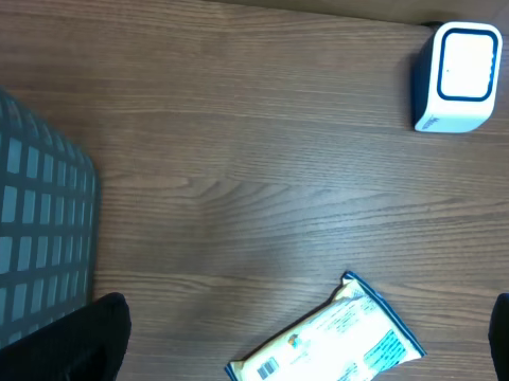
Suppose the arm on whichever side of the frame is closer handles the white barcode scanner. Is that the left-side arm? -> no
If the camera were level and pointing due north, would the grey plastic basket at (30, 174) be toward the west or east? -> west
